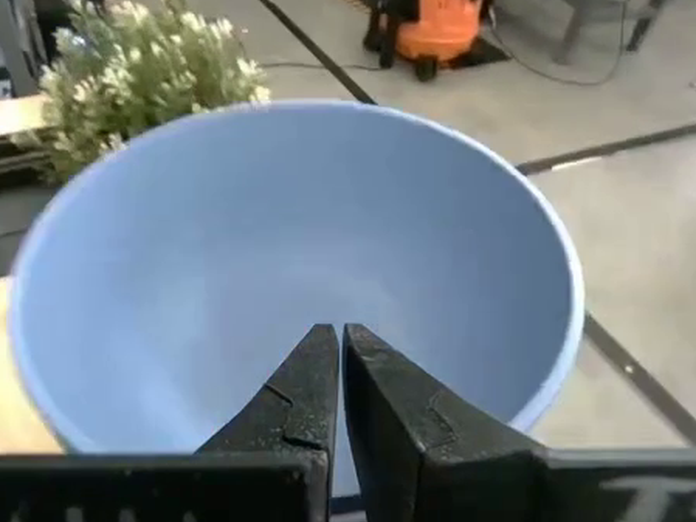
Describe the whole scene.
A black two-jawed gripper points toward a big, empty-looking light blue bowl. Behind it on the left is a leafy plant with pale flowers, and at the top an orange and black object stands on a light grey floor. Dark lines and a cable run across the floor.
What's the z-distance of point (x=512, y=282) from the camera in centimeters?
16.5
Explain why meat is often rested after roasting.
Resting lets the juices settle back through the meat, so less runs out when it is carved.
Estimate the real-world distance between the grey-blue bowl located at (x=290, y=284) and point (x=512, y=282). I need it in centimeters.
8.2
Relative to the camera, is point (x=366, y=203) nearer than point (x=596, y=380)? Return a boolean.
True
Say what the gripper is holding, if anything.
Nothing; its jaws are closed and empty.
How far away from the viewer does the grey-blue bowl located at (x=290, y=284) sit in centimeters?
20.0
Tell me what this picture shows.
A large light blue bowl sits in front of a black gripper, with a flowering plant and an orange object on the floor behind it.
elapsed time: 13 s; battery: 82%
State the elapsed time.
13 s
